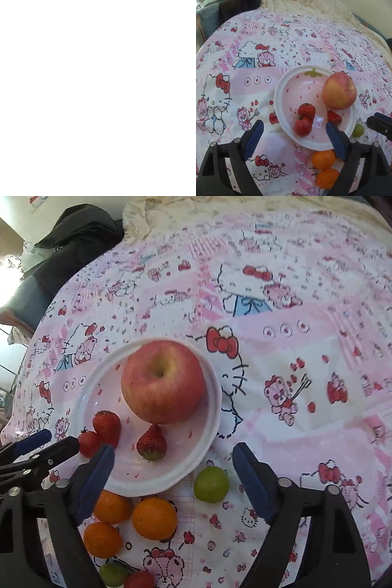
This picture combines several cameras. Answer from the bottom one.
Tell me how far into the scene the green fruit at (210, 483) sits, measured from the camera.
I'd say 14.2 centimetres.
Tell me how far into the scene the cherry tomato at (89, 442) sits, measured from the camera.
I'd say 18.1 centimetres.
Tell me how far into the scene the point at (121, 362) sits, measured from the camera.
I'd say 25.1 centimetres.
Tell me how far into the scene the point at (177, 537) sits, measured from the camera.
I'd say 14.0 centimetres.
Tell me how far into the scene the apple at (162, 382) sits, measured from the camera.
I'd say 15.5 centimetres.
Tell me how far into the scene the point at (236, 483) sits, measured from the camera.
I'd say 15.1 centimetres.
